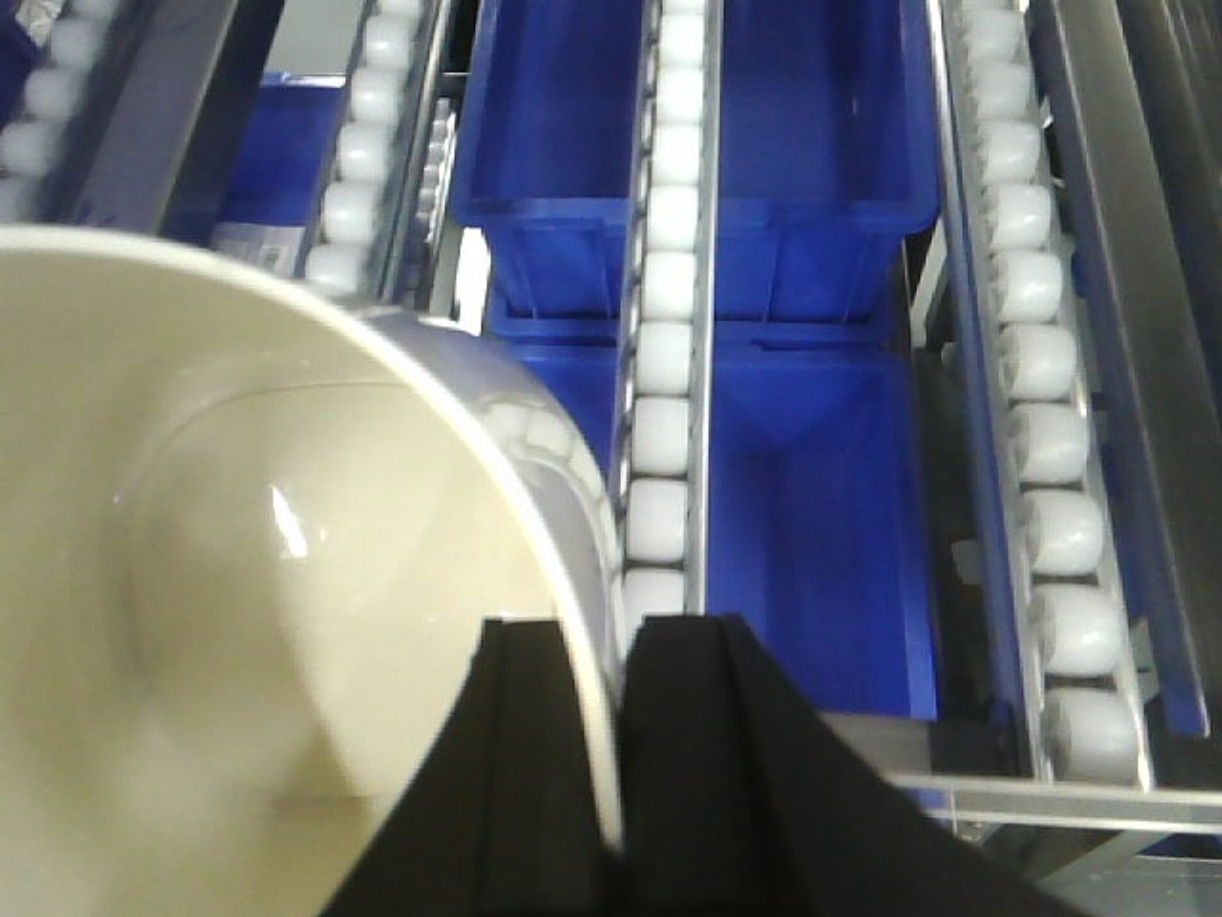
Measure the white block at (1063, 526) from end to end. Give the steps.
True size ≈ 3.1 cm
Edge pixels: (1063, 490), (1063, 575)
Size in pixels = 575 - 490 = 85 px
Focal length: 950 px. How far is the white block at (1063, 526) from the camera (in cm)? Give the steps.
Depth = focal length · true size / size in pixels = 950 · 3.1 / 85 = 34.6 cm
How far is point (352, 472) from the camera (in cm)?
17.4
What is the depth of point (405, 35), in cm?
47.7
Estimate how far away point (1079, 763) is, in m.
0.315
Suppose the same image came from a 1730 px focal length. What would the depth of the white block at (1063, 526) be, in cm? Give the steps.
Depth = focal length · true size / size in pixels = 1730 · 3.1 / 85 = 63.1 cm
